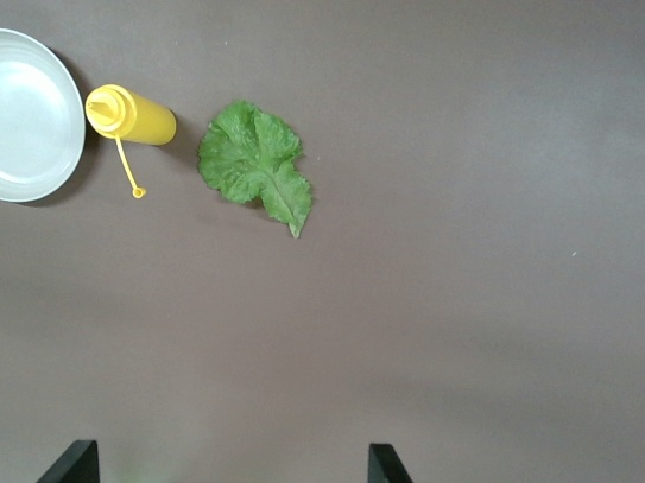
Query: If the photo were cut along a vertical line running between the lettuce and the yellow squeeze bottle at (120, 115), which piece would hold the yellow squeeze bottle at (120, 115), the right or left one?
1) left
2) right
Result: 1)
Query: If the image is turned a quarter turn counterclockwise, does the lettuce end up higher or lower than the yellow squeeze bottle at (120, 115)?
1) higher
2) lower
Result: 1)
